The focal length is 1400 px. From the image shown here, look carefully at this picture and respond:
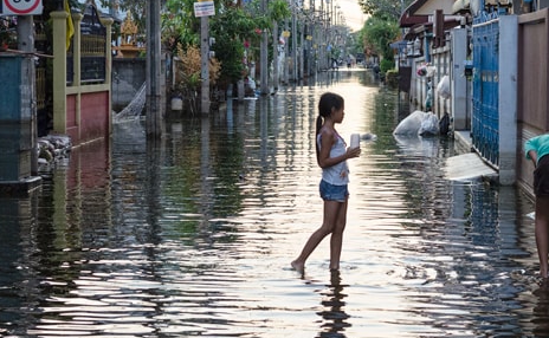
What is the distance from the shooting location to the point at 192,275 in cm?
1220

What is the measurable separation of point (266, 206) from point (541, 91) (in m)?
3.88

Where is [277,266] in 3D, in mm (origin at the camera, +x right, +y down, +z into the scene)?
(27, 894, 12806)

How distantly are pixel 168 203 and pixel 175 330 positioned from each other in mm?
8939

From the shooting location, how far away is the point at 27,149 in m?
20.7

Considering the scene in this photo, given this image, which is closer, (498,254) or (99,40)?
(498,254)

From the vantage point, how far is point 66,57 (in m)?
30.4

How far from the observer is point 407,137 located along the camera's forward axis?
34435 millimetres

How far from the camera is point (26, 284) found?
1172 cm

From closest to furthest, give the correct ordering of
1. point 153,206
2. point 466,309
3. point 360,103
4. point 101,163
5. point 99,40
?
point 466,309, point 153,206, point 101,163, point 99,40, point 360,103

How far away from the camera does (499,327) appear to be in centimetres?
971

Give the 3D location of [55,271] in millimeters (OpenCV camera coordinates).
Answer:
(-1952, 911, 12492)

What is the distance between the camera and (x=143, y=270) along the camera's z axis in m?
12.6

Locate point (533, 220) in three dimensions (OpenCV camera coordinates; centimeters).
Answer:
(308, 61, 1662)

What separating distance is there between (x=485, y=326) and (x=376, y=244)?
468 centimetres

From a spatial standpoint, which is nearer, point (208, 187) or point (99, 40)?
point (208, 187)

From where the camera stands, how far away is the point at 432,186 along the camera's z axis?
69.9 feet

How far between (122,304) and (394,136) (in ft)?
80.2

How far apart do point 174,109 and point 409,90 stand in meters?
23.1

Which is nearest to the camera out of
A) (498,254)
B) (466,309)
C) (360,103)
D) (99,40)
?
(466,309)

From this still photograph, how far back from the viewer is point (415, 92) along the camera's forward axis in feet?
195

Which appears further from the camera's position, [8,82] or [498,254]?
[8,82]

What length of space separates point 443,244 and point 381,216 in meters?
2.57
